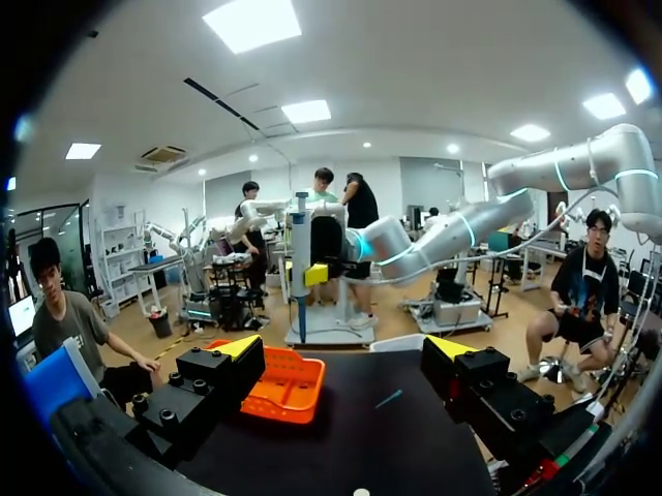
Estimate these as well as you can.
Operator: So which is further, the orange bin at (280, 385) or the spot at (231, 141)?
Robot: The spot at (231, 141)
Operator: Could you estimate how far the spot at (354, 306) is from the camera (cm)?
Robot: 213.1 cm
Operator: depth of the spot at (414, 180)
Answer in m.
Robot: 5.005 m
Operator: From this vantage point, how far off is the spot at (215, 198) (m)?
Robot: 5.232 m
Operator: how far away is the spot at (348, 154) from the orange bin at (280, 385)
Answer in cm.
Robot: 492.9 cm
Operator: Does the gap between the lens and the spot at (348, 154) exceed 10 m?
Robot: No
